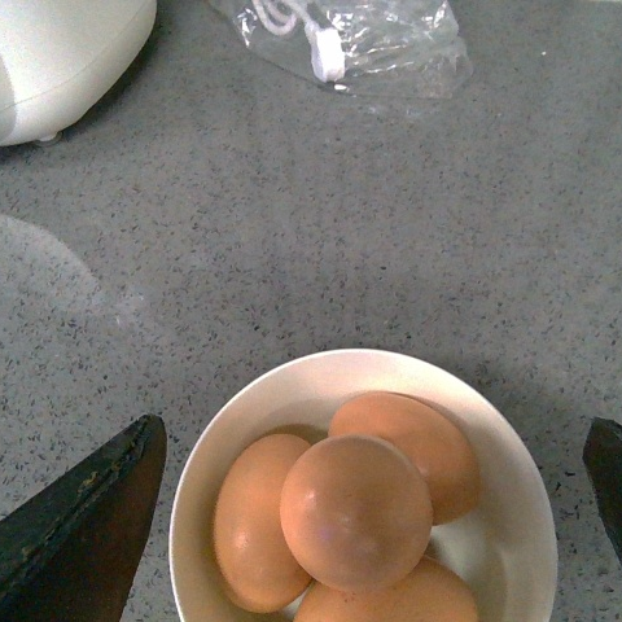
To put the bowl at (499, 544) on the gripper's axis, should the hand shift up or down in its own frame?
In the gripper's own frame, the vertical direction toward the bowl at (499, 544) is down.
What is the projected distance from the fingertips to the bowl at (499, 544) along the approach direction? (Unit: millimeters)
About 36 mm, forward only.
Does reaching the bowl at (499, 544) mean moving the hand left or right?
I'd say right.
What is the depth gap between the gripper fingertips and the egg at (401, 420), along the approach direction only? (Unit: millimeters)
Close to 61 mm.
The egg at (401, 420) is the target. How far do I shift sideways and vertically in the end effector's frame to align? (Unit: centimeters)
To line the gripper up with the egg at (401, 420) in its own frame, it should move 1.8 cm to the right and 5.0 cm down.
